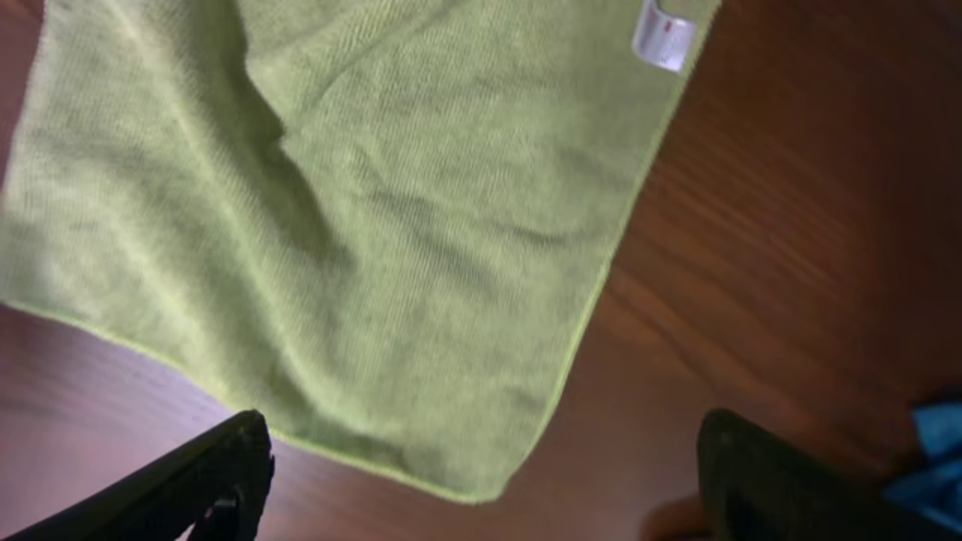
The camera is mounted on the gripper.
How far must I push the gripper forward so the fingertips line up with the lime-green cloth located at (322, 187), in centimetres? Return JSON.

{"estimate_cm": 15.8}

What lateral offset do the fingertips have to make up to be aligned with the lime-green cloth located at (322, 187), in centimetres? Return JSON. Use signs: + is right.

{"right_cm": -7.6}

